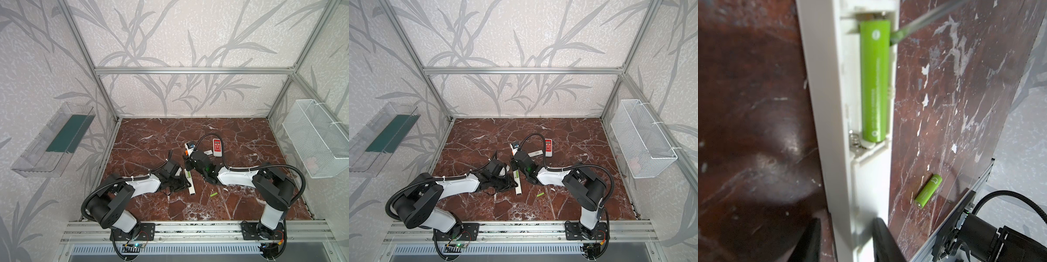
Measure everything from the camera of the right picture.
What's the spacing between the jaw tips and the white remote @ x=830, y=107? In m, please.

Approximately 0.06 m.

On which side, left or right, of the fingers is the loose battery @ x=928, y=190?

Hmm, right.

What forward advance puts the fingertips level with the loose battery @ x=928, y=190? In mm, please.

82 mm from the fingertips.

